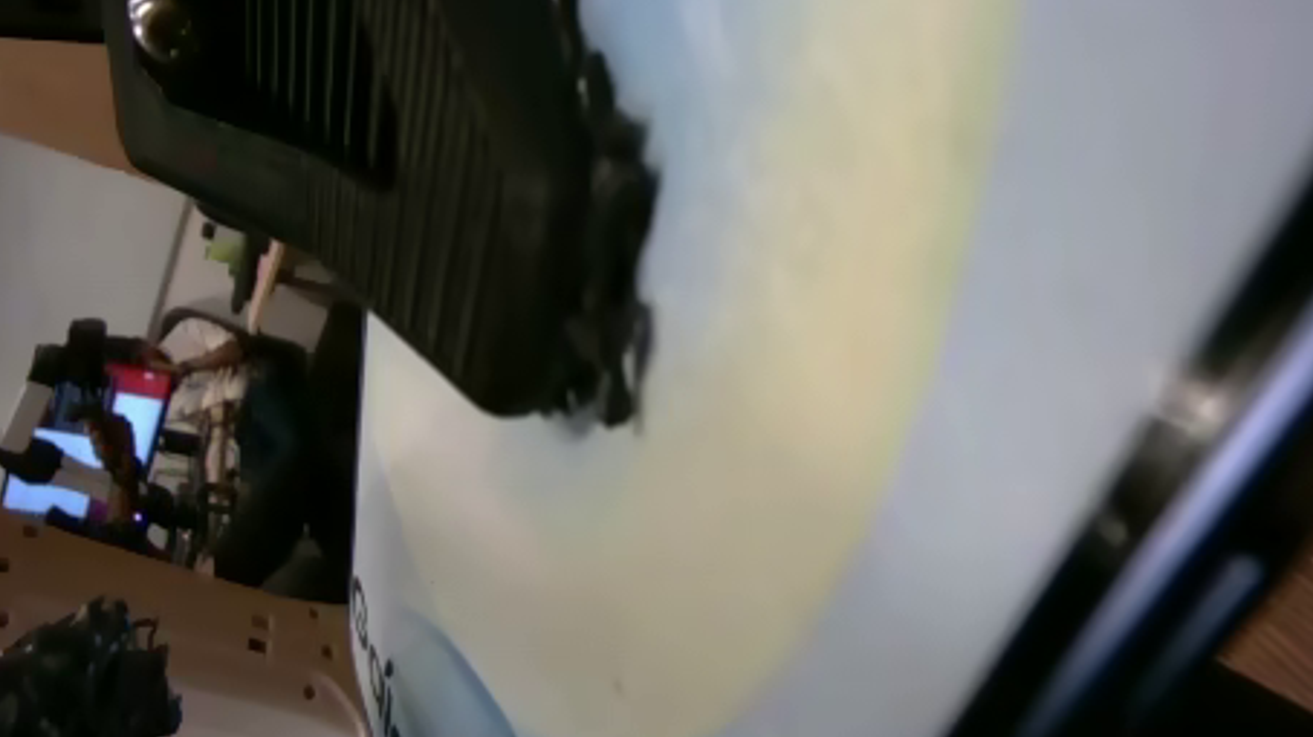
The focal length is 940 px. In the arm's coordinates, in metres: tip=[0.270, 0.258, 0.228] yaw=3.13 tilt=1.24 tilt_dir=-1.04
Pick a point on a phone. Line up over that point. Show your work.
Phone: at (866, 232)
Where the gripper would land: (623, 659)
Error right in the picture: about 0.059 m
Error up in the picture: about 0.009 m
Picture right, in the arm's axes = (cos(yaw), sin(yaw)) = (cos(3.13), sin(3.13)) = (-1.000, 0.012)
Picture up, in the arm's axes = (-sin(yaw), cos(yaw)) = (-0.012, -1.000)
Move = error right * picture right + error up * picture up = 0.059 * (-1.000, 0.012) + 0.009 * (-0.012, -1.000) = (-0.059, -0.008) m
Target = tip + move = (0.270, 0.258) + (-0.059, -0.008) = (0.211, 0.250) m
Distance to move = sqrt((-0.059)^2 + (-0.008)^2) = 0.060 m
Lined up before moving (within 0.02 m)? 0.060 >= 0.02, so no
